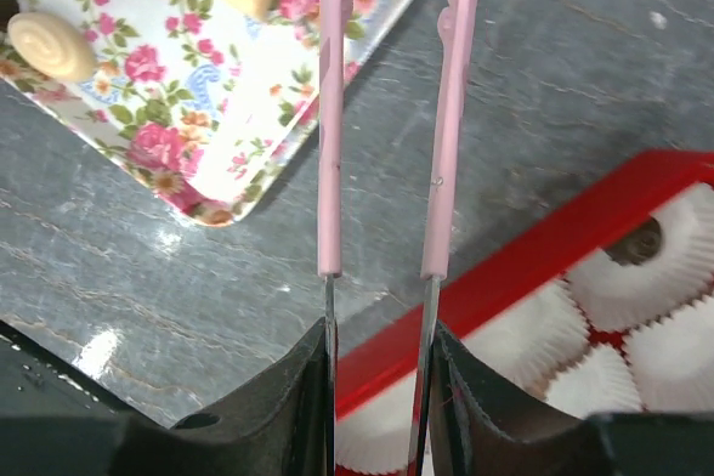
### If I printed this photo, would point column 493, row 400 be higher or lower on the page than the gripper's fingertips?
Lower.

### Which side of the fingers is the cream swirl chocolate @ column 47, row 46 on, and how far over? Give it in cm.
15.7cm left.

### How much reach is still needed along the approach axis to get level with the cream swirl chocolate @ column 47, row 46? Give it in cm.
14.1cm.

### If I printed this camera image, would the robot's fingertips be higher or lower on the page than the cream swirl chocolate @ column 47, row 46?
Lower.

